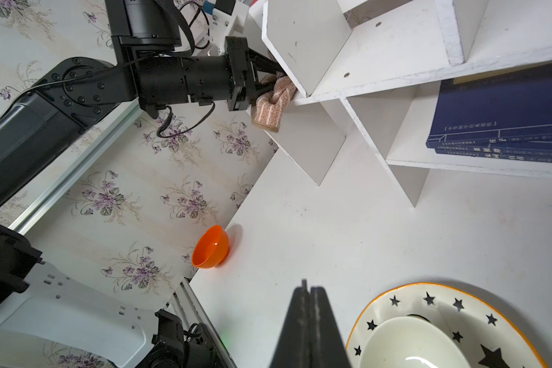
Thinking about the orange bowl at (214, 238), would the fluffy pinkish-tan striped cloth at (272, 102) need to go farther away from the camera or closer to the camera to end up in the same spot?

farther

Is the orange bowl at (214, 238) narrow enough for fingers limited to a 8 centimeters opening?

No

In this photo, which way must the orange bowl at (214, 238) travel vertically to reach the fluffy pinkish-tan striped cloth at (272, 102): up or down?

up

